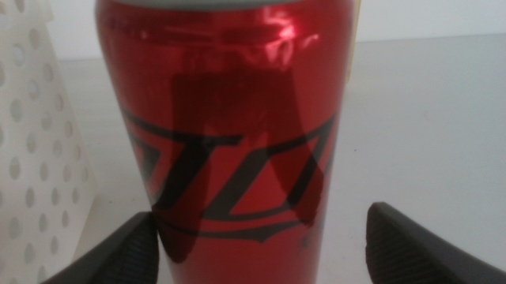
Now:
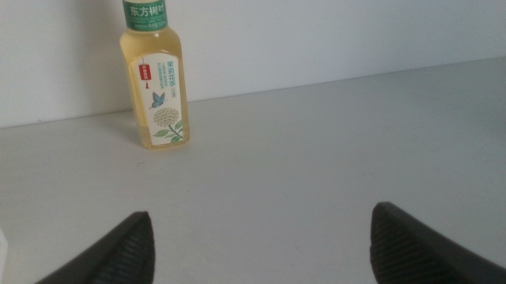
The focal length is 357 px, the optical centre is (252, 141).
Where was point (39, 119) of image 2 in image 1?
hidden
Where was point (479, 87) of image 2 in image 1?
out of view
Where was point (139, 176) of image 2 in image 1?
hidden
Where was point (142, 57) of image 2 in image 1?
out of view
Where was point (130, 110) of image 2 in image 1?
hidden
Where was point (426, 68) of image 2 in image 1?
out of view
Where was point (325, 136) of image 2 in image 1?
out of view
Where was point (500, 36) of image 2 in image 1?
out of view
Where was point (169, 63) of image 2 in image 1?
out of view
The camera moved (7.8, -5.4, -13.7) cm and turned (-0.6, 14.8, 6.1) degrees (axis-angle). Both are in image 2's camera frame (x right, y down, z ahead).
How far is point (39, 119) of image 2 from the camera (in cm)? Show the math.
Match in image 1: hidden, so can't triangulate
Depth ≈ 48.2 cm
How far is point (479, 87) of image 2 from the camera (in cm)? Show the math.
Match in image 1: out of view, so can't triangulate
Depth ≈ 65.2 cm
